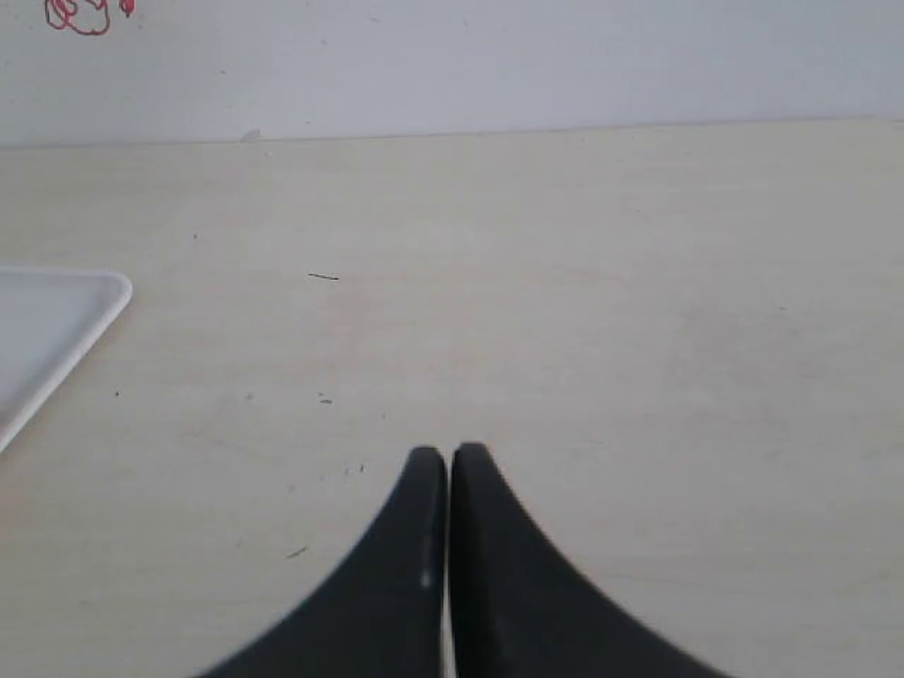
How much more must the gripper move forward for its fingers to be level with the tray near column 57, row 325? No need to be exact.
about 32 cm
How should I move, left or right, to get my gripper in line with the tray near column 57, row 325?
left
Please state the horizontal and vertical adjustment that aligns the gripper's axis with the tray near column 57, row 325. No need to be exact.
left by 25 cm, then down by 9 cm
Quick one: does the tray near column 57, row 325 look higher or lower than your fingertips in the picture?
higher
